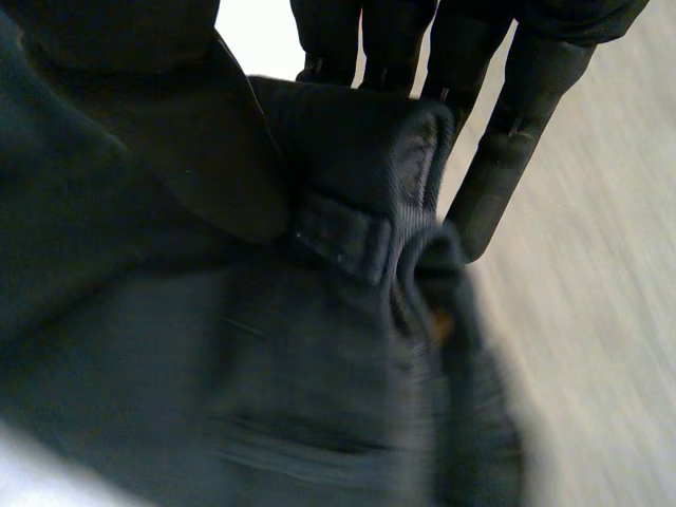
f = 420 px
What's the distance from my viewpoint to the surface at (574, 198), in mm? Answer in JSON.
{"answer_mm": 528}
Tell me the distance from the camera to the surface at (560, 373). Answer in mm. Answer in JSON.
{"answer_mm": 547}
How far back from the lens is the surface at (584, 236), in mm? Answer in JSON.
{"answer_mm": 525}
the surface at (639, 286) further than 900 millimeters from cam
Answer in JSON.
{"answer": false}
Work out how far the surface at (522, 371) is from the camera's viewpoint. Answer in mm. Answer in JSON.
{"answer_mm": 568}
